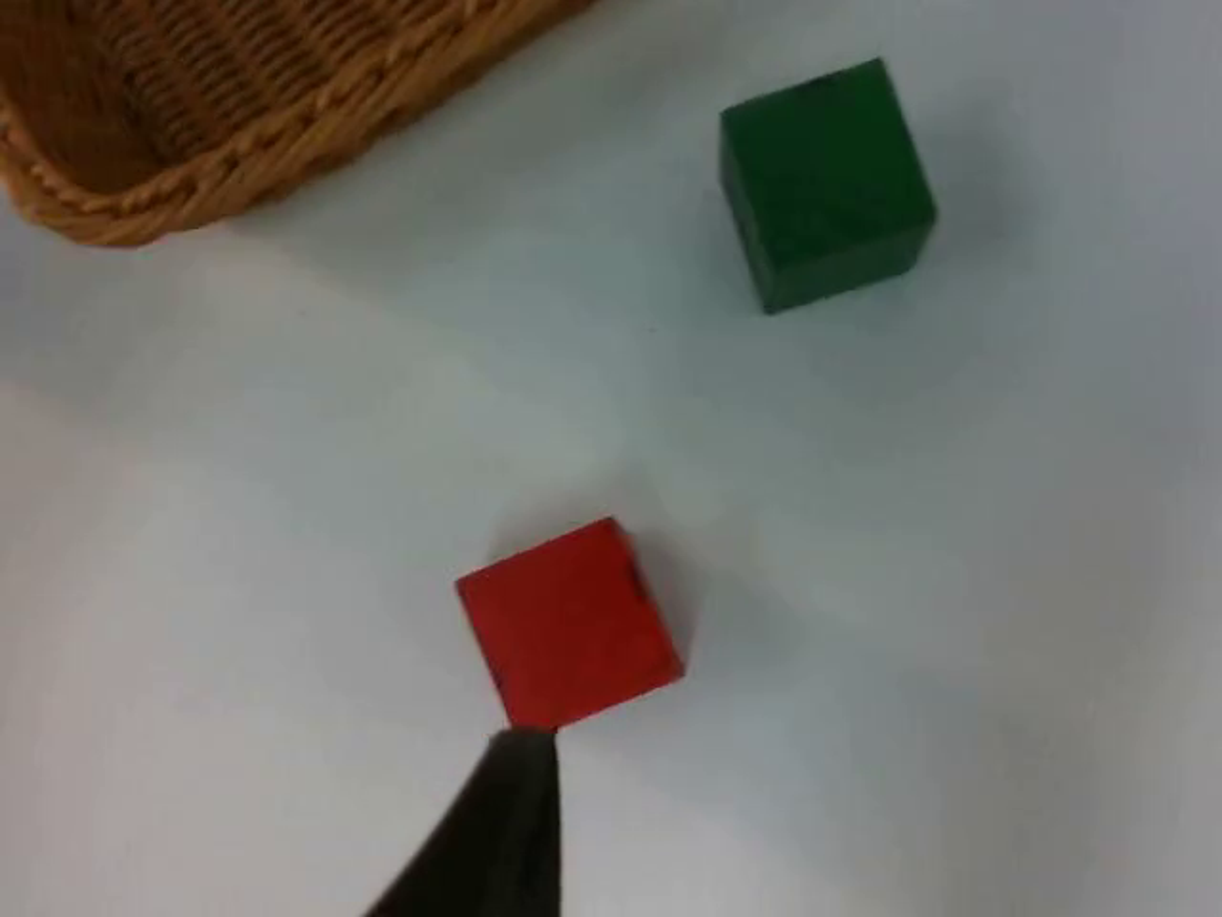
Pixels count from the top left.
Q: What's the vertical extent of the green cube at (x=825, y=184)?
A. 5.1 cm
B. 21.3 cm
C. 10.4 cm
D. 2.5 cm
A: A
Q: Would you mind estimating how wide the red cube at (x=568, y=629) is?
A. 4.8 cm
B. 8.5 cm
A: A
